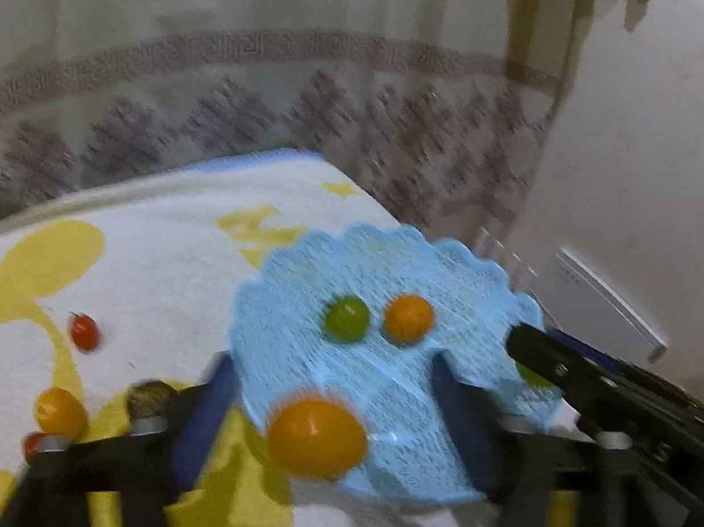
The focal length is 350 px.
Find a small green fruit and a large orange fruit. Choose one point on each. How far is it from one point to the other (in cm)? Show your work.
Small green fruit: pixel (346, 318), depth ≈ 24.2 cm
Large orange fruit: pixel (317, 437), depth ≈ 9.6 cm
Difference in the image plane ≈ 2.1 cm
Depth difference = 24.2 - 9.6 = 14.6 cm
Distance = √(difference in the image plane² + depth difference²) = √(2.1² + 14.6²) = 14.8 cm
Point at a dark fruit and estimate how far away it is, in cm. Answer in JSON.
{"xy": [150, 396], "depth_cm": 18.7}
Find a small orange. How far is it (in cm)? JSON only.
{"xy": [409, 318], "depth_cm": 24.4}
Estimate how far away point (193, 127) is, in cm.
46.3
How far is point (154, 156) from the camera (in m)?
0.453
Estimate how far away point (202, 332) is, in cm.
25.2
